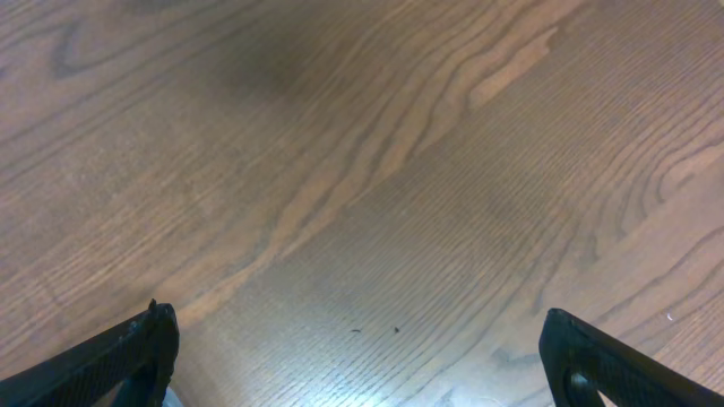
1. Please determine how far apart pixel 78,161 and pixel 533,365 are. (in centimeters) Just the number.
44.0
2. What distance is pixel 528,171 from the camera at, in centimeters? Just the number.
34.0
3. Give the depth of pixel 20,83 relative to the camera. (in centimeters) Just the number.
32.3
4. How far into the scene is pixel 533,365, counting from the camera, in centimeters? Just the number.
32.3
5. Find the depth of pixel 32,322. (in centimeters) Just the number.
30.6
